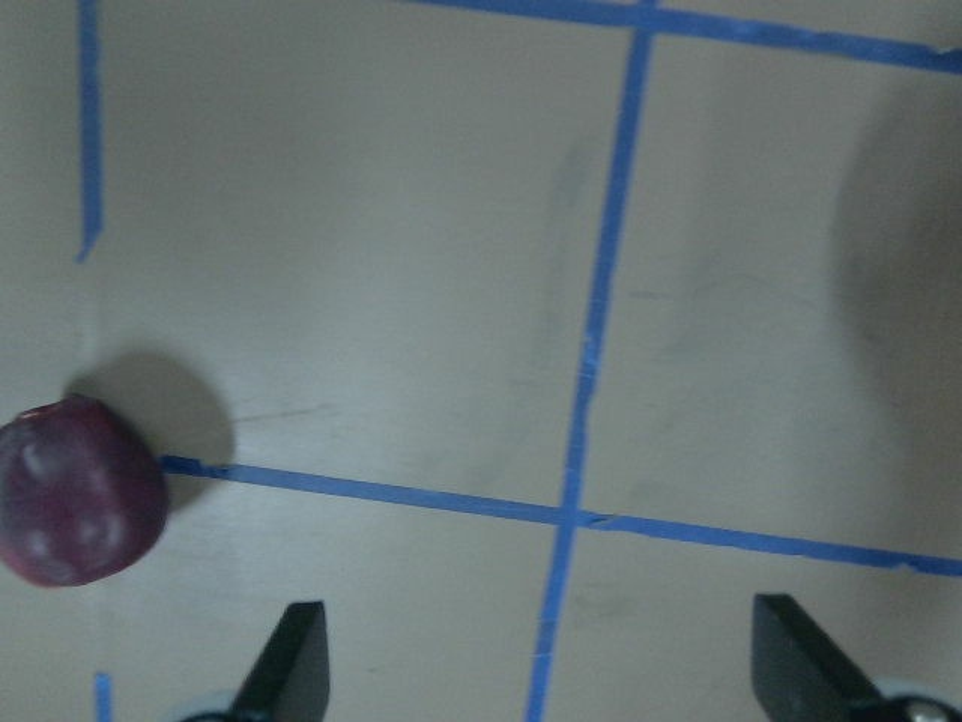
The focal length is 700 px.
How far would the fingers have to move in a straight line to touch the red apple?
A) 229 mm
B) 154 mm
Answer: A
